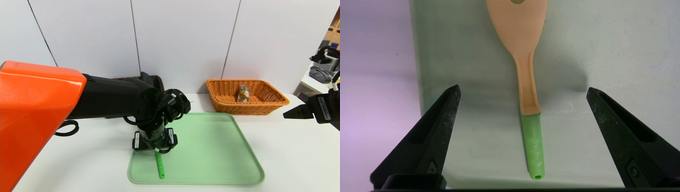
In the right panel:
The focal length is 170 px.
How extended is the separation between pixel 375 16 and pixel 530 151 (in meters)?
0.149

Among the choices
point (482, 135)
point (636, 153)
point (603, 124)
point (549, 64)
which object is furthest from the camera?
point (482, 135)

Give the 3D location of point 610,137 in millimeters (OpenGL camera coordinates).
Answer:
(57, -23, -96)

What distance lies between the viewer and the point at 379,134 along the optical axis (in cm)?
14.6

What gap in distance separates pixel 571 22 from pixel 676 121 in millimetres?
128

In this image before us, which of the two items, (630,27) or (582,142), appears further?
(582,142)

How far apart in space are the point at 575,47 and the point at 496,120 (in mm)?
82

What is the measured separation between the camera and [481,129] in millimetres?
144

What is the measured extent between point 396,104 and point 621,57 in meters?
0.177

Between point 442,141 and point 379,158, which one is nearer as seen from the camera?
point 442,141

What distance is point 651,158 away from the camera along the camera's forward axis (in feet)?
0.217

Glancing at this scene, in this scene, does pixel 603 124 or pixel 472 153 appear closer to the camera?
pixel 603 124

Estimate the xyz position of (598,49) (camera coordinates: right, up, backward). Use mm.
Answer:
(63, 34, -121)

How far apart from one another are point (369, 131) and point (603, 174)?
218mm

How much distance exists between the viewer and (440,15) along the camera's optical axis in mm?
111

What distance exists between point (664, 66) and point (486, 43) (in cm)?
13.3

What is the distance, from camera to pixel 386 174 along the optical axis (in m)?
0.062

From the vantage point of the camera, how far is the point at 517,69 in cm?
11.7

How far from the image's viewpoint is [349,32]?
0.380 ft

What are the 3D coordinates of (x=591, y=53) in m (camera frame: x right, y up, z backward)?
(0.059, 0.032, -0.123)

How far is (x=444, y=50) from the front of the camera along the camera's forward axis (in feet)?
0.393

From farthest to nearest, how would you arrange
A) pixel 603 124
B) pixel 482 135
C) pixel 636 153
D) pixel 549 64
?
pixel 482 135 > pixel 549 64 > pixel 603 124 > pixel 636 153

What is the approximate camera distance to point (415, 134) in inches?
3.10
